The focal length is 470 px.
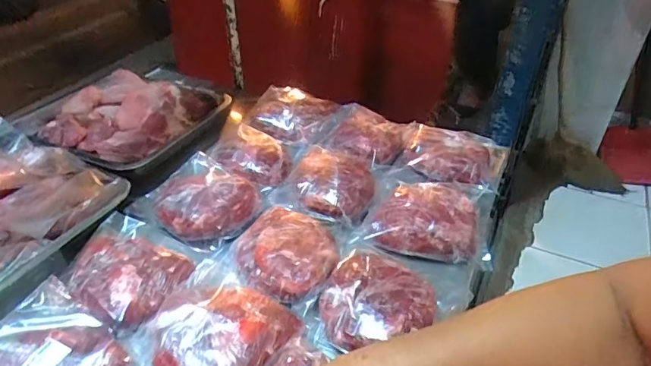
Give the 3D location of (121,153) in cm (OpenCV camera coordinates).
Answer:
(-31.4, -4.6, 71.7)

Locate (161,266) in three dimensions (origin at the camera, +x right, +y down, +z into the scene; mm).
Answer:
(-182, 92, 517)

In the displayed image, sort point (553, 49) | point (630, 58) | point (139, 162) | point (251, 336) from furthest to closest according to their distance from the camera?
point (630, 58)
point (553, 49)
point (139, 162)
point (251, 336)

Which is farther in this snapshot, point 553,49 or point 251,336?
point 553,49

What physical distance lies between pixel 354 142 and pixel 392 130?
0.08 meters

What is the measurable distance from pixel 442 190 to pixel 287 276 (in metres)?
0.24

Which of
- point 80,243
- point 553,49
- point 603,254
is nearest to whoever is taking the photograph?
point 80,243

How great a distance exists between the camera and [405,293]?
487mm

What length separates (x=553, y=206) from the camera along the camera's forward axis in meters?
1.78

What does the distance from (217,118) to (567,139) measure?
1.40 meters

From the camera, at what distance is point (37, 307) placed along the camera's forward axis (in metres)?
0.47

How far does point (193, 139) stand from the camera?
0.79 m

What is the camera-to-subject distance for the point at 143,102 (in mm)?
772

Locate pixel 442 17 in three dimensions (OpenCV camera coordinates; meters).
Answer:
(0.318, -0.448, 1.270)

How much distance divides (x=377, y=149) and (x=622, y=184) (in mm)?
1565

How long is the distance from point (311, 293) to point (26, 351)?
27.1 centimetres

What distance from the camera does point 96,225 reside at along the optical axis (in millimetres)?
587

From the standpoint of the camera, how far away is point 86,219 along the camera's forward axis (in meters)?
0.58

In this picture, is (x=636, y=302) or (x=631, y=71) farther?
(x=631, y=71)

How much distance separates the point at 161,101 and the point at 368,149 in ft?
1.16

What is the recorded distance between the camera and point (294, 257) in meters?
0.51

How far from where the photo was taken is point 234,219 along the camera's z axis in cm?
59.0

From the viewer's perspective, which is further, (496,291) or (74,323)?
(496,291)
